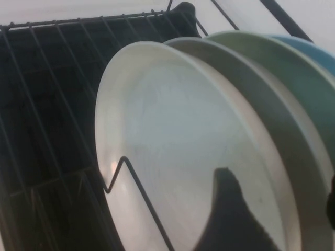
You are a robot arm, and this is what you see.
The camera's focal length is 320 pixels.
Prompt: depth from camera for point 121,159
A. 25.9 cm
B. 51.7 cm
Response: A. 25.9 cm

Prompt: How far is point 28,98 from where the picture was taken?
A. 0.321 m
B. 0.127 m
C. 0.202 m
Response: A. 0.321 m

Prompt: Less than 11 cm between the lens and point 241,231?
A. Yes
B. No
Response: A. Yes

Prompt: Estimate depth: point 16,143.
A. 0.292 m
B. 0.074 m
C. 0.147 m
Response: A. 0.292 m

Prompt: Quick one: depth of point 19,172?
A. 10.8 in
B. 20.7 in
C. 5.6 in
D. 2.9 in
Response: A. 10.8 in

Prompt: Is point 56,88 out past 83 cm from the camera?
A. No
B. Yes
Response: A. No

